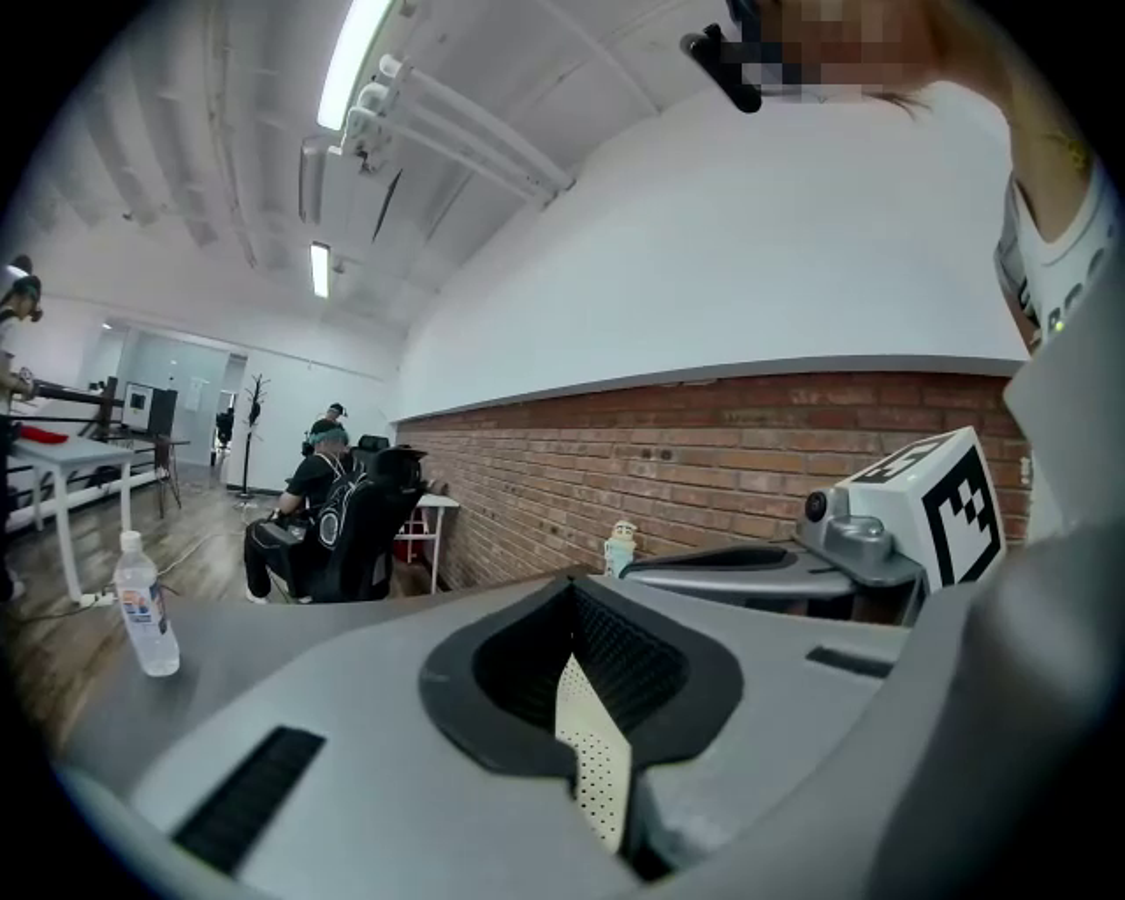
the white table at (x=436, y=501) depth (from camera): 177.7 centimeters.
